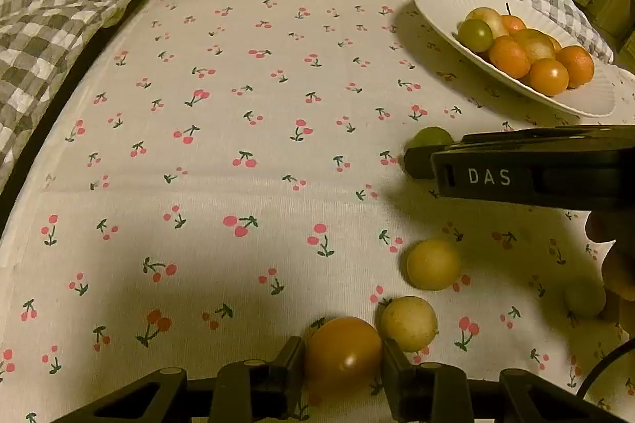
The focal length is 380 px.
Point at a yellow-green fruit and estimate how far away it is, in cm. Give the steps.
Pixel: (434, 261)
Edge pixels: (405, 264), (460, 264)
Apparent size = 460 − 405 = 55 px
Real size ≈ 2.7 cm
Distance from the camera = focal length × real size ÷ apparent size = 380 × 2.7 ÷ 55 = 18.7 cm
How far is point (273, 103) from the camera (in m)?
0.231
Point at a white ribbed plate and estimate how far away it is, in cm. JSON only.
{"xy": [445, 1], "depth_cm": 29.4}
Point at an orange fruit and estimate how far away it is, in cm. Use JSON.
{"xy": [574, 57], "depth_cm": 25.5}
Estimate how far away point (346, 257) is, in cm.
19.1
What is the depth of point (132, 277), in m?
0.165
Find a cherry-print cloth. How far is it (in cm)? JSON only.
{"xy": [217, 196], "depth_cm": 19.3}
